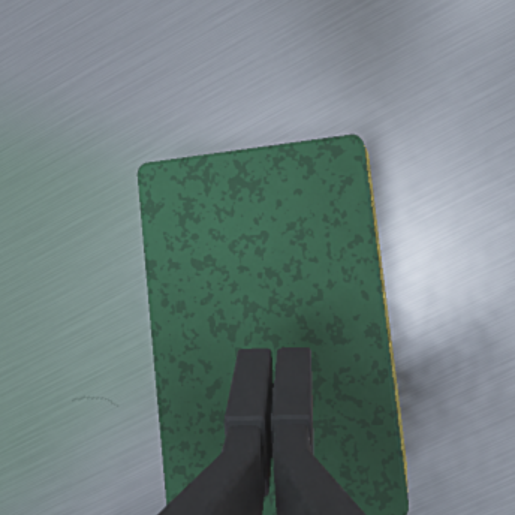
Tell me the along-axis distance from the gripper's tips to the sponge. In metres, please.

0.032 m

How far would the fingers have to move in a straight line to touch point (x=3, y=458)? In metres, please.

0.126 m

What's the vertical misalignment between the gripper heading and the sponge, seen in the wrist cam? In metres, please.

0.005 m up

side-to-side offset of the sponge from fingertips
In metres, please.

0.002 m left

